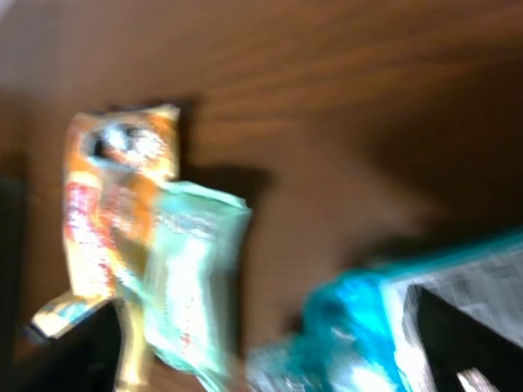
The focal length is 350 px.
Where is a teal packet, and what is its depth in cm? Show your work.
Location: (202, 216)
Edge pixels: (182, 370), (204, 187)
Apparent size = √((204 − 182)² + (370 − 187)²) = 184 px
Physical size ≈ 11.2 cm
Distance = focal length × physical size / apparent size = 350 × 11.2 / 184 = 21.3 cm
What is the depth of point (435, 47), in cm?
16.2
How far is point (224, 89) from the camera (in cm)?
24.1
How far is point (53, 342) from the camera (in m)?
0.07
